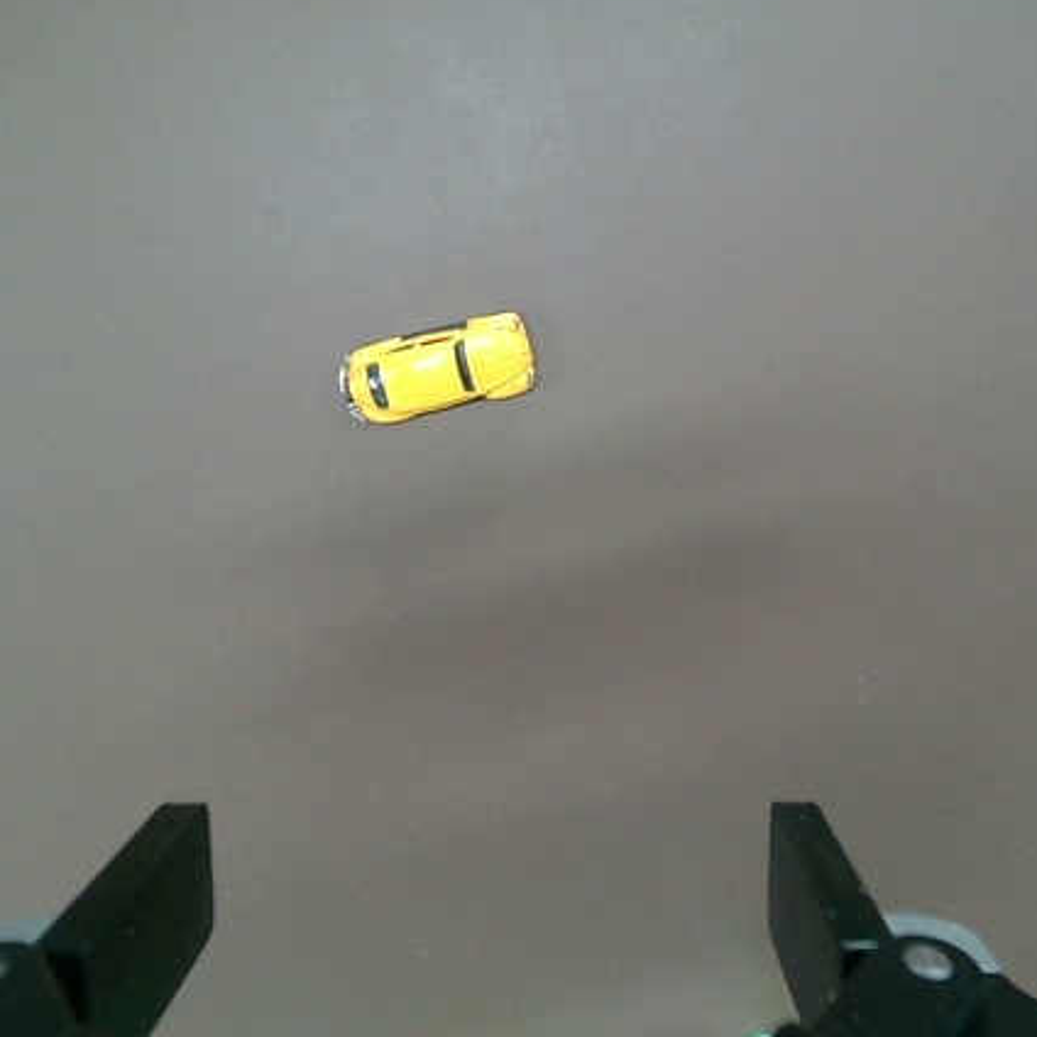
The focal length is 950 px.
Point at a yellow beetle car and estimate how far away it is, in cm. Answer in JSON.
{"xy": [402, 377], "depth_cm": 52.5}
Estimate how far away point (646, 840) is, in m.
0.622
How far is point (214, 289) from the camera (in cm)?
54.2
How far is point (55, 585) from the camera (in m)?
0.575
